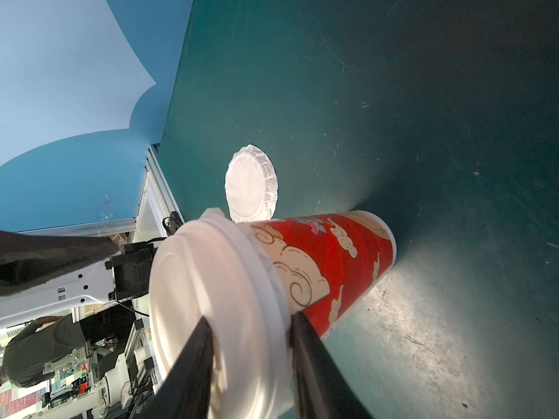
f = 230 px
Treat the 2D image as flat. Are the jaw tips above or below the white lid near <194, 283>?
below

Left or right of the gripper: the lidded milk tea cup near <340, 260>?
right

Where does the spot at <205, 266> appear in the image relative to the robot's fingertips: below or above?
above

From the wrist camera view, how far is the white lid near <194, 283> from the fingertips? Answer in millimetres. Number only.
30

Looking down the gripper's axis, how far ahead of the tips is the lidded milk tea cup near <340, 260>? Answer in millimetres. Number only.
36

